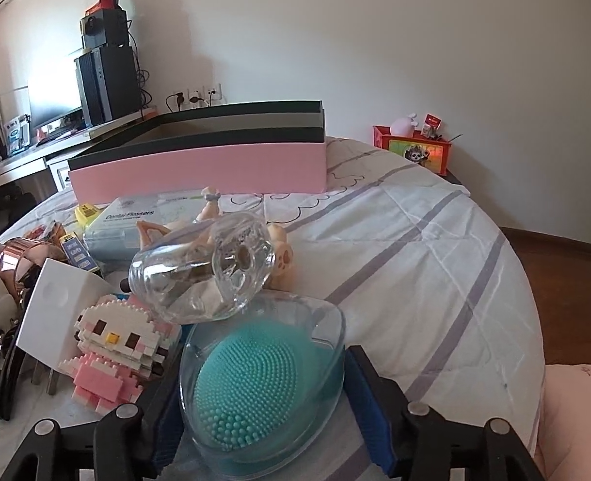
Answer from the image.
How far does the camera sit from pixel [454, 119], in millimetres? 1286 millimetres
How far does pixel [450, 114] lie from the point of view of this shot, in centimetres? 127.7 centimetres
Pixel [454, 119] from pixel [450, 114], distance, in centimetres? 3.2 centimetres
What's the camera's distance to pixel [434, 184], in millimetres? 278 millimetres
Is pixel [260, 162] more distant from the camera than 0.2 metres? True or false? true
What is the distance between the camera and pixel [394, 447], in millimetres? 58 millimetres
